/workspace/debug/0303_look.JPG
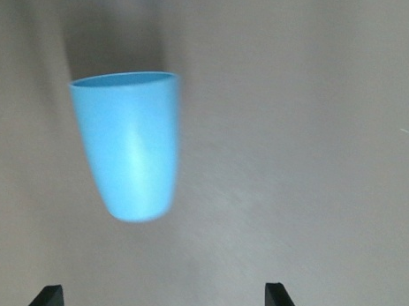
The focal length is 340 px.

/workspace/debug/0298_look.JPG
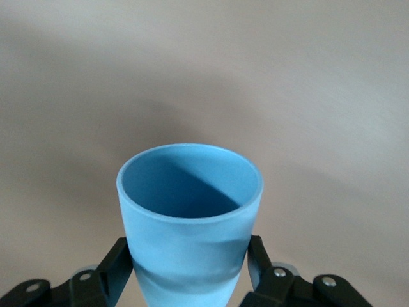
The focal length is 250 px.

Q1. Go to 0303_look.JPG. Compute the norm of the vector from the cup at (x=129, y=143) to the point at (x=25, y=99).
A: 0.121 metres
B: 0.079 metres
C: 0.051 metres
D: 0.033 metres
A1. A

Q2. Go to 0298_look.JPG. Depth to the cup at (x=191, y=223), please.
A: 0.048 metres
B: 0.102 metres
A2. B

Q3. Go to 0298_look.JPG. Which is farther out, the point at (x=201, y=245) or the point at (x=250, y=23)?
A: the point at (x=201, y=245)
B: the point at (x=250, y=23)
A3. B

